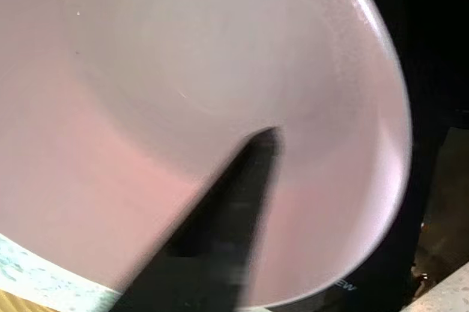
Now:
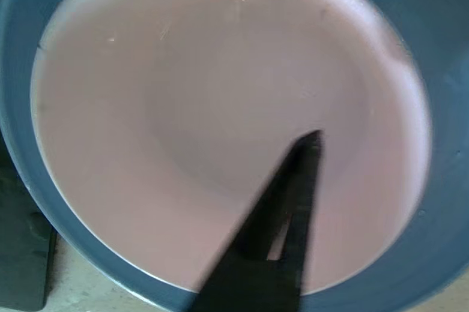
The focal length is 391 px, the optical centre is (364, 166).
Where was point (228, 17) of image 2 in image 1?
out of view
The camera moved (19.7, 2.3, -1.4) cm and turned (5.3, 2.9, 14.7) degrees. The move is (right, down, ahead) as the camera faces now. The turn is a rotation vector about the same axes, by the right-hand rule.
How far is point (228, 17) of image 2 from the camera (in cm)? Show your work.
In image 1: out of view, so can't triangulate
Depth by eye ≈ 16.3 cm
